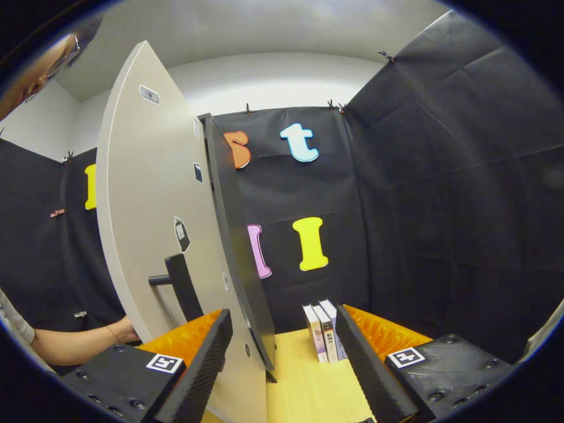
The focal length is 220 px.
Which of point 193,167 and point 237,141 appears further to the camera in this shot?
point 237,141

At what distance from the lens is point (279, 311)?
1.051 meters

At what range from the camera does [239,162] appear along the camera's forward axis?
1.059 metres

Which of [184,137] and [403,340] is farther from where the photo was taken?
[184,137]

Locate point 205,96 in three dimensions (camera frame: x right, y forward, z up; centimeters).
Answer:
(-49.4, 111.3, 85.4)

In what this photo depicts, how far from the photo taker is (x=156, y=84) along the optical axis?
210mm

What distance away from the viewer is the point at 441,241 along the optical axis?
619mm

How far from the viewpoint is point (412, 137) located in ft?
2.218

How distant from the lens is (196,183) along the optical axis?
0.368 metres

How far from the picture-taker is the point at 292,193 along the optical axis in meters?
1.113

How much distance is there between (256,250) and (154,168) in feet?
2.925

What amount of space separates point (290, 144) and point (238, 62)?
953mm

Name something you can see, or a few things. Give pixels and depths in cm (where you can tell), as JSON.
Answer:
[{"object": "wooden tabletop", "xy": [311, 394]}, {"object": "cabinet door", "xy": [153, 237], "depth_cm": 17.9}]

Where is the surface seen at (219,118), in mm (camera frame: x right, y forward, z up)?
(-364, 1080, 621)

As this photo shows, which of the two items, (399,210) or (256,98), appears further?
(256,98)

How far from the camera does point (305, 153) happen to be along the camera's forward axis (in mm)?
1140

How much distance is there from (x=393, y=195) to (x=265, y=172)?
66.4cm

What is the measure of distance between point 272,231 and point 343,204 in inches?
17.32
